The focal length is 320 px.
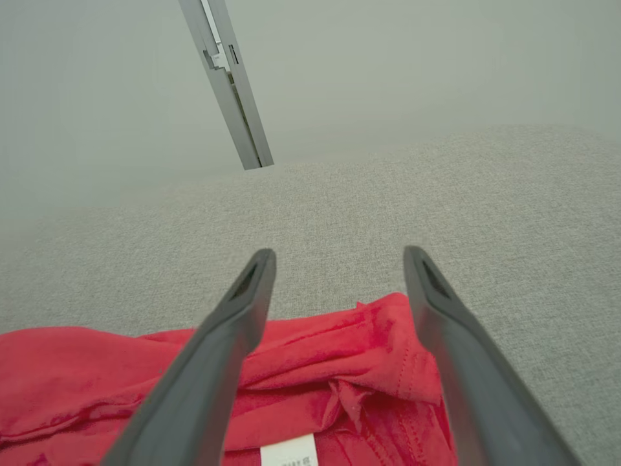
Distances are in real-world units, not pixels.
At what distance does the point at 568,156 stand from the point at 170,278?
41.5 centimetres

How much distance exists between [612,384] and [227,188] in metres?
0.400

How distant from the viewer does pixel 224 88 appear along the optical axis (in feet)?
2.245

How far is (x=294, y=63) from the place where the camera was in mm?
643

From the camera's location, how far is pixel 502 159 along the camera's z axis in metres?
0.335

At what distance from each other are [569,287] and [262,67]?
64.7cm

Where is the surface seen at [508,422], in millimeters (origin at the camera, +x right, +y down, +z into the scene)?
(35, 34, 54)

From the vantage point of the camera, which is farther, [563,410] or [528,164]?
[528,164]

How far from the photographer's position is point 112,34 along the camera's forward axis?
2.067ft

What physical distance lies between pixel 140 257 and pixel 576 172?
1.420 feet

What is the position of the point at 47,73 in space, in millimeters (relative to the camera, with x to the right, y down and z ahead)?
(-558, -339, 678)

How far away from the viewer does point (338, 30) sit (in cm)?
60.3

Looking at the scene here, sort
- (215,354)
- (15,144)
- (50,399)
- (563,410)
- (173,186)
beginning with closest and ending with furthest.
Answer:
(215,354)
(563,410)
(50,399)
(173,186)
(15,144)

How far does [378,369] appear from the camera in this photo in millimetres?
150

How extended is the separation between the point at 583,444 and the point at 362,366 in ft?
0.355

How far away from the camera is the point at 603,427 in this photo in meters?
0.138

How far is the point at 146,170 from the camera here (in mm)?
803

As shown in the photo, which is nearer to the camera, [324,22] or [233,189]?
[233,189]

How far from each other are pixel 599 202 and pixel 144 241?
427 millimetres

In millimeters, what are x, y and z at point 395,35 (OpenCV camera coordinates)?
(165, -382, 602)

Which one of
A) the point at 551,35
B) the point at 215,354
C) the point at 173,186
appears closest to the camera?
the point at 215,354

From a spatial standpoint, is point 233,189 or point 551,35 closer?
point 233,189

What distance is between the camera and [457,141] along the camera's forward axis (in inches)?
15.83
